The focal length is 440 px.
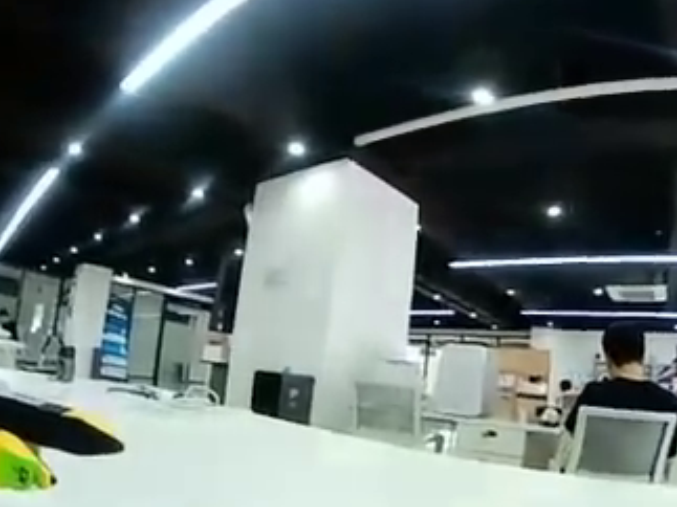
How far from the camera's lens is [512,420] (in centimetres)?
203.4

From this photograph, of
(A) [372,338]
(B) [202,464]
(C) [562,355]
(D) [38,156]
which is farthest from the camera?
(C) [562,355]

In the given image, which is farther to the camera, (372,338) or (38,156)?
(38,156)

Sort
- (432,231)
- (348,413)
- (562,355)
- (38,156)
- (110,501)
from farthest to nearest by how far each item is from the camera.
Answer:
1. (562,355)
2. (432,231)
3. (38,156)
4. (348,413)
5. (110,501)

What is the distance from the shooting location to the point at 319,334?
9.375 ft

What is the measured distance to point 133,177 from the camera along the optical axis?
13.368ft

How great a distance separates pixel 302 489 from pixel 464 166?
3.363m

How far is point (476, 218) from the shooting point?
4313 millimetres

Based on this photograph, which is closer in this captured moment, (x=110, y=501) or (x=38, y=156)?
(x=110, y=501)

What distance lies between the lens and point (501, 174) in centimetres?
352.0

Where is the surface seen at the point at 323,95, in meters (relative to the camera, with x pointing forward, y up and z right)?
(2.946, 1.110, -0.095)

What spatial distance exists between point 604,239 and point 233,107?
382.0cm

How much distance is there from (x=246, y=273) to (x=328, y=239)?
0.811 meters

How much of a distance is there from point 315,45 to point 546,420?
8.206 ft

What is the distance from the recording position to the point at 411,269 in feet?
12.039

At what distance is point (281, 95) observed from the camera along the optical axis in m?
2.985

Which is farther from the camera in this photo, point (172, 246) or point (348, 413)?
point (172, 246)

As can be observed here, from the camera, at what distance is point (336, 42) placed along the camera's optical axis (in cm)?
247.9

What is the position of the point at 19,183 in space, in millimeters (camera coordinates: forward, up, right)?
(4033, 962, -3558)

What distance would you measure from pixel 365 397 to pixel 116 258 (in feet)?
14.567

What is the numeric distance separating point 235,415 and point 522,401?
2036 mm

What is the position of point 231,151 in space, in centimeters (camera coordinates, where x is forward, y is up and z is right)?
(366.2, 89.3, -90.1)

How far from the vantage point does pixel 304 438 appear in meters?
0.926
